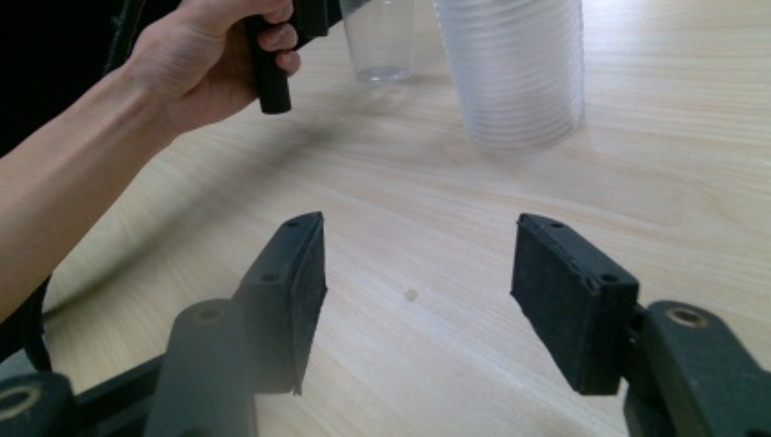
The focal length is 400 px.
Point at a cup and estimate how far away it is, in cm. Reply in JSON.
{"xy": [511, 39], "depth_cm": 18.5}
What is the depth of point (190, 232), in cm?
29.2
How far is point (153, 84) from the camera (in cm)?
24.7
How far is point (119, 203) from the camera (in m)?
0.377
